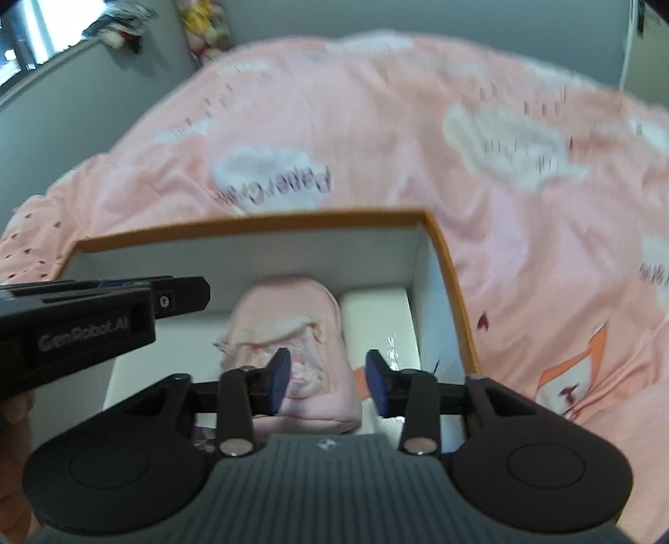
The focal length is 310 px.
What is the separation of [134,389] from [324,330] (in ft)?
0.647

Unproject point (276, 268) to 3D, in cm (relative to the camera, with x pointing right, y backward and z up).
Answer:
(-4.1, -24.0, 1.1)

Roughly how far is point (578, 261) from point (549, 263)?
1.32 inches

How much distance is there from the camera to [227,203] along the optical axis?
36.2 cm

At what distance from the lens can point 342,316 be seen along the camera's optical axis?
10.19 inches

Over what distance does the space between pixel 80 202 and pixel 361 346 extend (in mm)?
545

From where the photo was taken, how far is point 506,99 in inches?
14.28

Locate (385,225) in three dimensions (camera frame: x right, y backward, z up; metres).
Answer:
(0.038, -0.209, 0.039)

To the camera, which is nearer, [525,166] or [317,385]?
[317,385]

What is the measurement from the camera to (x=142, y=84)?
3.969ft

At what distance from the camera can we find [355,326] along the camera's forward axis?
24.6 cm

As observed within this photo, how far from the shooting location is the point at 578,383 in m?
0.174

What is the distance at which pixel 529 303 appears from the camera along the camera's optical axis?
0.720 feet

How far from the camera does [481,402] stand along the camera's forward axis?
0.236 ft

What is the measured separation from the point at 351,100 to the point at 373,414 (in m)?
0.343

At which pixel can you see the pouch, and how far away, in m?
(293, 331), 0.207 m

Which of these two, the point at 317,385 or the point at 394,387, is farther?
the point at 317,385

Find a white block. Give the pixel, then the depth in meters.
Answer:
(376, 310), 0.249 meters

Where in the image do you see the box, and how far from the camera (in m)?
(251,226), 0.208 m

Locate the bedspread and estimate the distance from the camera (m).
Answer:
[418,126], 0.327 m

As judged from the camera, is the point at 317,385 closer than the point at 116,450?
No
